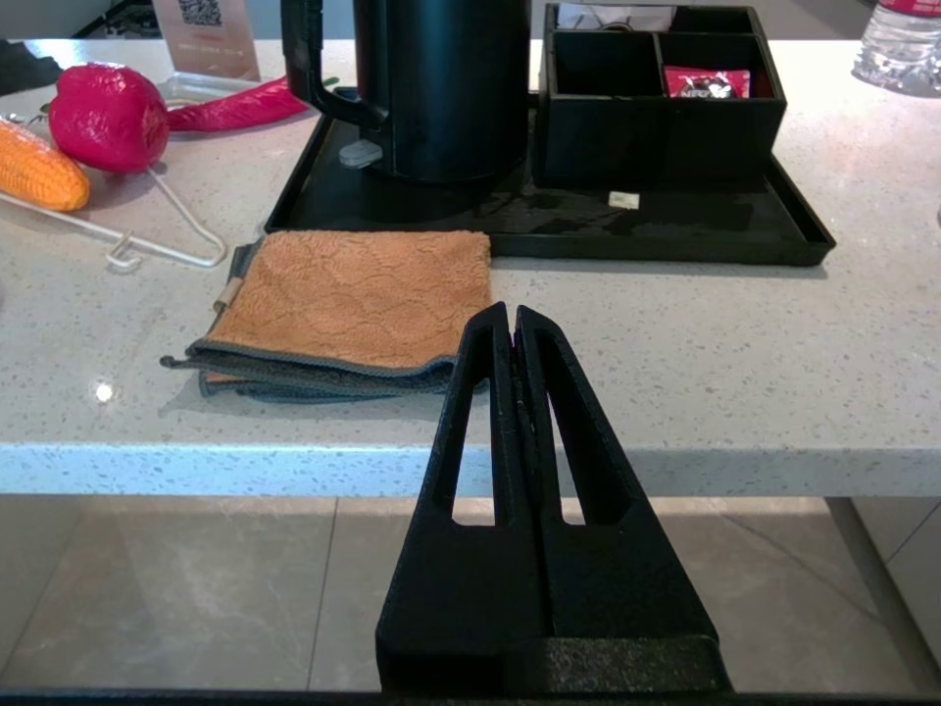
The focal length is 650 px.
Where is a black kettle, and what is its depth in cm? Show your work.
Pixel: (436, 111)
Edges: (292, 91), (527, 91)
Apparent span = 527 - 292 = 235 px
Physical span ≈ 16.8 cm
Distance = focal length * physical span / apparent span = 650 * 16.8 / 235 = 46.5 cm
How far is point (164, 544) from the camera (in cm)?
123.6
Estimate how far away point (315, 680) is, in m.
1.061
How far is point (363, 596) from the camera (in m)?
1.164
